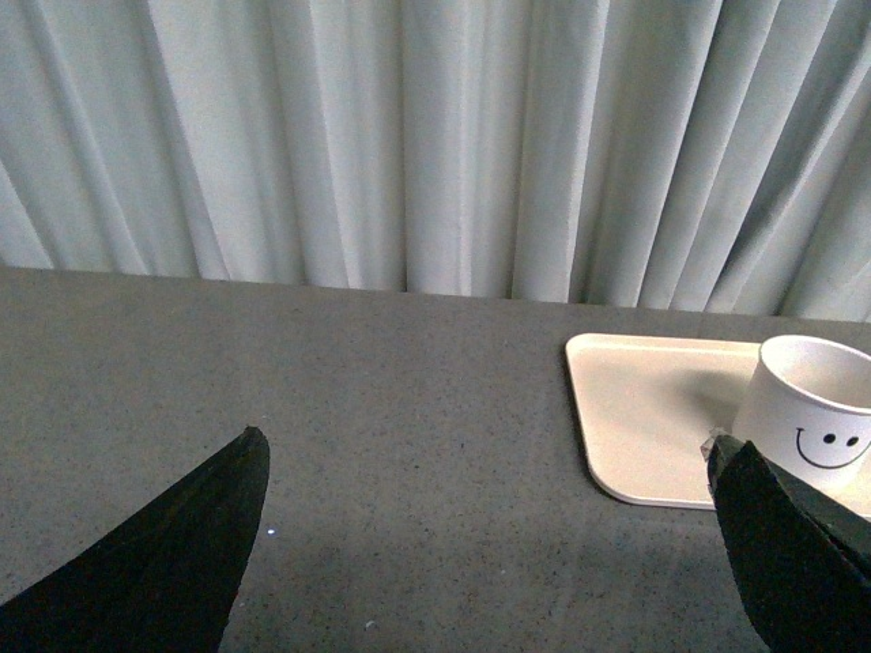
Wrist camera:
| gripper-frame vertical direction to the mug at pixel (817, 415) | Down. |
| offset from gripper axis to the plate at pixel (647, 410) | Right 18 centimetres, down 23 centimetres. |
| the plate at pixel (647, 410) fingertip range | 43 centimetres. |
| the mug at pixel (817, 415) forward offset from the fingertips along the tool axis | 20 centimetres. |
